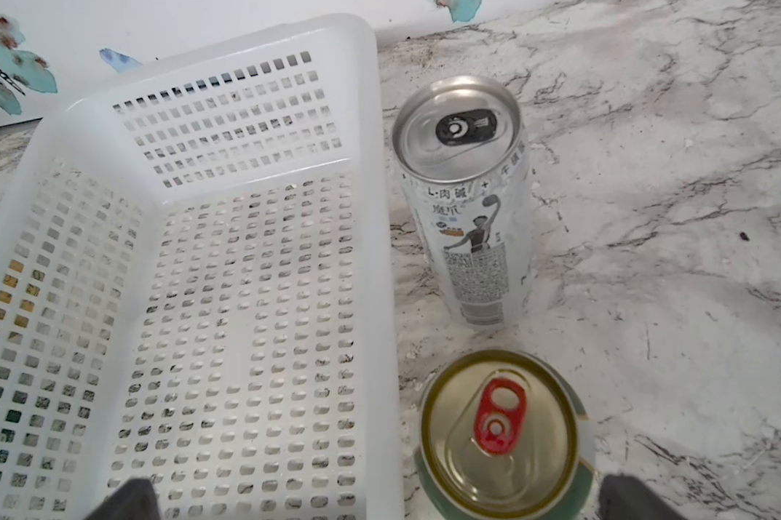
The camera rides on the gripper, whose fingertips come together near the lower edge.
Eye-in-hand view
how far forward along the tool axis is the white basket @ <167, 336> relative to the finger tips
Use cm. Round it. Ignoring sideways offset, the white basket @ <167, 336> is ahead of the fingertips along the gripper's pointing direction by 23 cm.
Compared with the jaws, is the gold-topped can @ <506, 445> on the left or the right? To bring the tool in line with the gold-topped can @ <506, 445>, nudge it right.
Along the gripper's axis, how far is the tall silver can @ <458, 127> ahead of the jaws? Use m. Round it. Projected onto the approach axis, the distance from the fingertips to the tall silver can @ <458, 127> comes to 0.14 m.
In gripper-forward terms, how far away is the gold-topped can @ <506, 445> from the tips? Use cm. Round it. Moving straight along its axis, the tool tip reaches the level of the gold-topped can @ <506, 445> after 6 cm.
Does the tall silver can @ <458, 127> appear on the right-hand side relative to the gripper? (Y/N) Y
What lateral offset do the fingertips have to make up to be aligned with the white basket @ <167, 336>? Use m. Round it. The TCP must translate sideways to align with the white basket @ <167, 336>, by 0.15 m left.
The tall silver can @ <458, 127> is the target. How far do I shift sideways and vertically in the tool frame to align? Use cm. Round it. The in-plane displacement from the gripper axis to the tall silver can @ <458, 127> amounts to 4 cm right and 3 cm up.
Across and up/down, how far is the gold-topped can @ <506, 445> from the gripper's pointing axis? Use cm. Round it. Aligning the claw with the gold-topped can @ <506, 445> in the gripper's frame takes 5 cm right and 5 cm down.
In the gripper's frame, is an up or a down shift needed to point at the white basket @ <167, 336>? For pointing at the white basket @ <167, 336>, the required vertical shift in the gripper frame is down.
